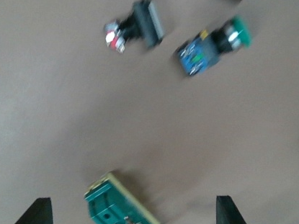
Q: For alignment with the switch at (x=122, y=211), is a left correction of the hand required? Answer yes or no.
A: Yes.
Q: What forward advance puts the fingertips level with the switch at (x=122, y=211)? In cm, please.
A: 19.3 centimeters.
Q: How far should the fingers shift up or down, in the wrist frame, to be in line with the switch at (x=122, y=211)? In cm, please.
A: Down: 11.1 centimeters.
